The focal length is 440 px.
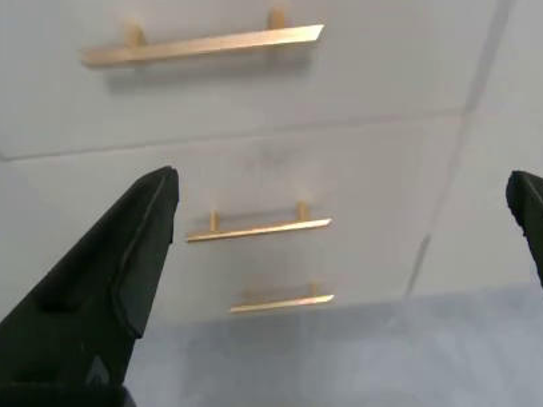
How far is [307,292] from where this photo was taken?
2.088 ft

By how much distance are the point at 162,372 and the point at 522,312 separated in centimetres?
69.4

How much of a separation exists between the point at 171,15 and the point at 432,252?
447 millimetres

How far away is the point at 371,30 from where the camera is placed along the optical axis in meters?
0.277

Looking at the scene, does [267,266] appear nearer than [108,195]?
No

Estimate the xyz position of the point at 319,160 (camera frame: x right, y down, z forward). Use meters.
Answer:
(0.043, -0.038, 0.388)

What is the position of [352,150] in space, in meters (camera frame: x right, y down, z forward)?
(0.072, -0.047, 0.379)

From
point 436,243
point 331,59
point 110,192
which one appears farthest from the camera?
point 436,243

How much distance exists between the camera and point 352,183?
16.58 inches

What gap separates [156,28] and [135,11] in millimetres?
15

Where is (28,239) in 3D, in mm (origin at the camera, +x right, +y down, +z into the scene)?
(-241, 36, 460)

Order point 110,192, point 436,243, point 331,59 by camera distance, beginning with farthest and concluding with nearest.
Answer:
point 436,243 > point 110,192 > point 331,59

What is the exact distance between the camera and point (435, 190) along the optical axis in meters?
0.441

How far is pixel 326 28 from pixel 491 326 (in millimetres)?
721

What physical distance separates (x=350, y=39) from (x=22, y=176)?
0.288m

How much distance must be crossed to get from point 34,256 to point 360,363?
567 mm

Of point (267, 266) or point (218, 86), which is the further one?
point (267, 266)

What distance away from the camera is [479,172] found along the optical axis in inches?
16.66

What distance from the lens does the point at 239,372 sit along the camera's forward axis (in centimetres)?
82.7

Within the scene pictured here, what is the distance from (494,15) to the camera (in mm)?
271

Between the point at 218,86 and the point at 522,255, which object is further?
the point at 522,255

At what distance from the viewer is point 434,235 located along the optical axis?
523 mm

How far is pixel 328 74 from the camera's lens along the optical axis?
0.306 metres
